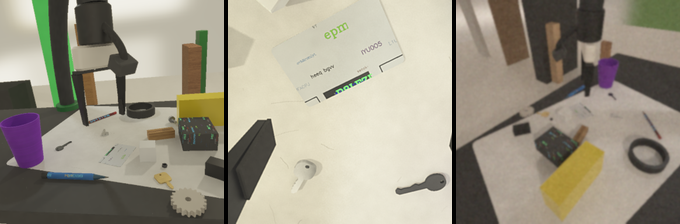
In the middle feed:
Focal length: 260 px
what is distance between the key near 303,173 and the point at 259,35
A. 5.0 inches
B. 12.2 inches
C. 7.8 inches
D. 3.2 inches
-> A. 5.0 inches
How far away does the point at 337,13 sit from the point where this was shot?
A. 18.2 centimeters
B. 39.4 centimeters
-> A. 18.2 centimeters
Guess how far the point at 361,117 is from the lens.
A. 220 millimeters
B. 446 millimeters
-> A. 220 millimeters
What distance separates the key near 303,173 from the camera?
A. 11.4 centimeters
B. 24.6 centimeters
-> B. 24.6 centimeters
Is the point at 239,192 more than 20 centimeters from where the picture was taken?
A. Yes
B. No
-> B. No
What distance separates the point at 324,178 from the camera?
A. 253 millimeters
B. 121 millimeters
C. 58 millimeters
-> A. 253 millimeters
